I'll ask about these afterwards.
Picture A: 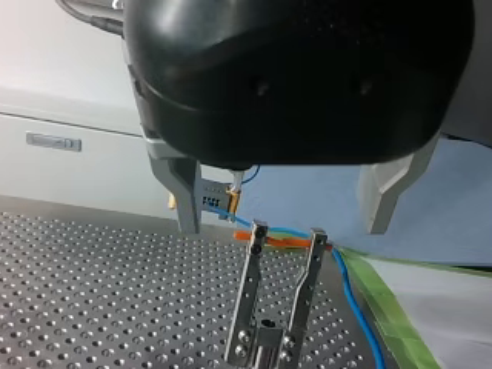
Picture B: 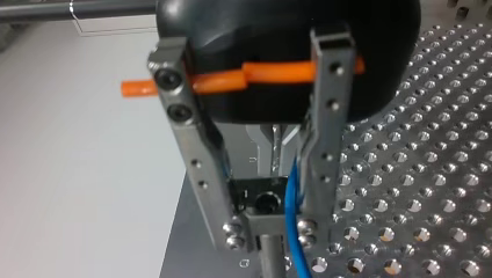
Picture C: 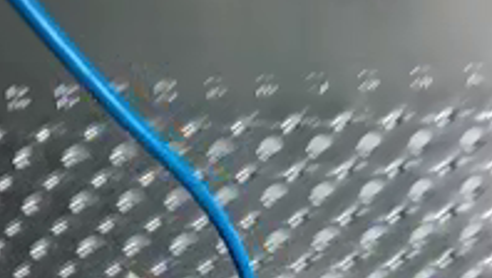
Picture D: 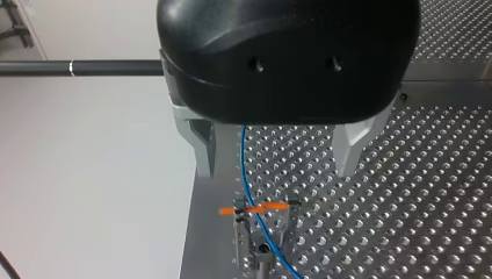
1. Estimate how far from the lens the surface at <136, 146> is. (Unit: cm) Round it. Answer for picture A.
108cm
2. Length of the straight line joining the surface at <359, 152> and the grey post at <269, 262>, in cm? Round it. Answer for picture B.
17cm
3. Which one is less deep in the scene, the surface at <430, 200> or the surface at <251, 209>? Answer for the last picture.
the surface at <251, 209>
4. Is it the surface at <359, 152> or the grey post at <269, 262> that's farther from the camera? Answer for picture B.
the surface at <359, 152>
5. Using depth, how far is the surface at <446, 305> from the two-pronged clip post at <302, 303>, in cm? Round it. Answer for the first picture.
44cm
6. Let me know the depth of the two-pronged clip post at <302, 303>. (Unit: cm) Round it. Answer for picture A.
19cm
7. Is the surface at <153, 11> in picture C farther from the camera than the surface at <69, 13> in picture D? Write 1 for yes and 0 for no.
0
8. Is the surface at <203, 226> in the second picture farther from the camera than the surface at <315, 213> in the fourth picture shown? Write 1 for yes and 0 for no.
0
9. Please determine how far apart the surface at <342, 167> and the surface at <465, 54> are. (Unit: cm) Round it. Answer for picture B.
18cm
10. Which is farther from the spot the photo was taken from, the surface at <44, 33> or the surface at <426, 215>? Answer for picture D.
the surface at <44, 33>
